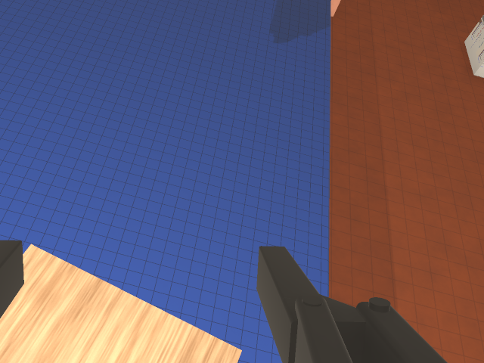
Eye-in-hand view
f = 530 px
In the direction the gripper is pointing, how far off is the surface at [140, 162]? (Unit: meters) 0.407 m.
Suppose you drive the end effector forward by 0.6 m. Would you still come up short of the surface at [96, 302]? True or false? False.
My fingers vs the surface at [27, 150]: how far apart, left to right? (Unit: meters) 0.145 m to the left.
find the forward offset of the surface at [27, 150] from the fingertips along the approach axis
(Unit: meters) 0.392 m.
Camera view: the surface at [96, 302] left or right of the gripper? Left.
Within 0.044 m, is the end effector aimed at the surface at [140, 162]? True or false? False.
